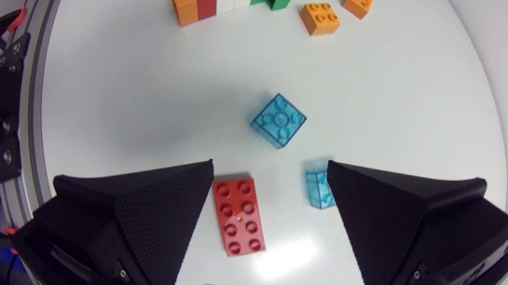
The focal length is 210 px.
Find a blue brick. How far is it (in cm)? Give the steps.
Pixel: (280, 118)
Edge pixels: (264, 138), (293, 105)
Size in pixels = √((293 − 264)² + (138 − 105)²) = 44 px
True size ≈ 3.4 cm
Distance from the camera = focal length × true size / size in pixels = 210 × 3.4 / 44 = 16.2 cm
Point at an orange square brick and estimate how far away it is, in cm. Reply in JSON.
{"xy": [317, 15], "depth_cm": 20.0}
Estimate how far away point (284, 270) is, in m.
0.148
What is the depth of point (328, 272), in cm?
15.5
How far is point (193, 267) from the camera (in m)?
0.132
